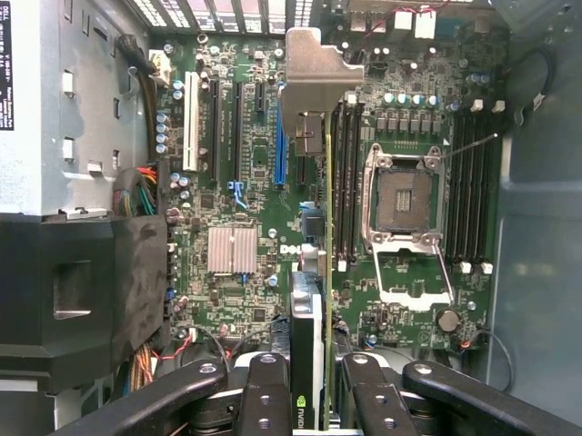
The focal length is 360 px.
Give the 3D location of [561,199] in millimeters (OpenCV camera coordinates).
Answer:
(201, -17, 262)

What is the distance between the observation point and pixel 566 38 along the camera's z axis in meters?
0.261

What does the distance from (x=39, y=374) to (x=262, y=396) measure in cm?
17.9

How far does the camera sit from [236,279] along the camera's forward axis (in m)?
0.337

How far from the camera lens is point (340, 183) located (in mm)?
330

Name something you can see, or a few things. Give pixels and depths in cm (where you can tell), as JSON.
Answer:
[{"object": "gpu", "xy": [307, 318]}, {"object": "green board", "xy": [210, 309], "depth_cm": 33.8}]

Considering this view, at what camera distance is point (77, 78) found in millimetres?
216

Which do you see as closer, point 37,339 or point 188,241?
point 37,339

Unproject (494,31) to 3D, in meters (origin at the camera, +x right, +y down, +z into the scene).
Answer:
(0.185, -0.173, 0.321)

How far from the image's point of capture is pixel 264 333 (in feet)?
1.126

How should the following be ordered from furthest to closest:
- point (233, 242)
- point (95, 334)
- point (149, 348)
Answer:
1. point (233, 242)
2. point (149, 348)
3. point (95, 334)

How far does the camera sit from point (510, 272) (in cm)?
31.6

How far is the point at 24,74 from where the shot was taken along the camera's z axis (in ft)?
0.597

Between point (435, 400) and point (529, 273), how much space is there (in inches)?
9.99

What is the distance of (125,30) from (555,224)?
0.361 meters

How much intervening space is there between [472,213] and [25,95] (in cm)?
34.8

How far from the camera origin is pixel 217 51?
12.71 inches

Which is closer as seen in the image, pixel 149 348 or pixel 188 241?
pixel 149 348
